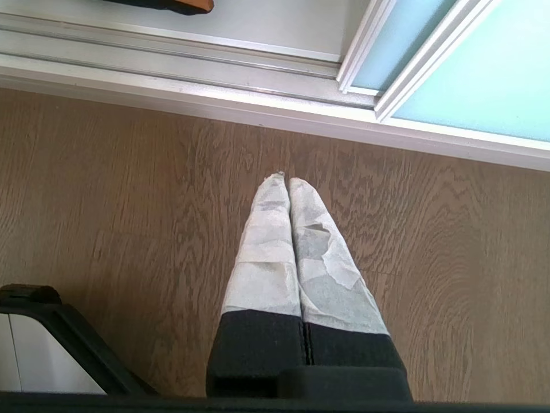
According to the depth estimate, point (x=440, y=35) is 15.3 inches from the camera.
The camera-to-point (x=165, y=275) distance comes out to 23.6 inches.
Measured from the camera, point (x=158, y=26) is 23.0 inches away.
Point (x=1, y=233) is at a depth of 23.2 inches.
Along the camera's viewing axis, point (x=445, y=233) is 25.3 inches out.
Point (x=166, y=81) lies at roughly 22.5 inches from the camera.
